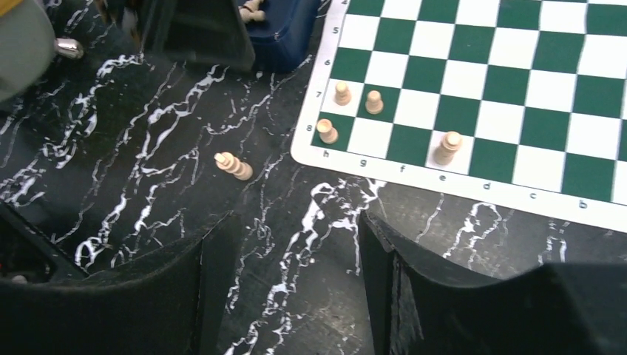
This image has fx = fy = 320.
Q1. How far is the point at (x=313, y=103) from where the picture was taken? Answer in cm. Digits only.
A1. 33.0

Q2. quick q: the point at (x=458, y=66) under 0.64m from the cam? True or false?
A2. true

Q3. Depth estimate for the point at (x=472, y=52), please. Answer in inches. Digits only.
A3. 12.1

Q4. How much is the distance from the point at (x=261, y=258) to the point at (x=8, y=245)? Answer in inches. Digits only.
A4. 12.3

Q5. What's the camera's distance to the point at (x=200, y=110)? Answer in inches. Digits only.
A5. 14.1

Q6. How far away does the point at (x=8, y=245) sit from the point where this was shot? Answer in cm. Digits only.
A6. 37.2

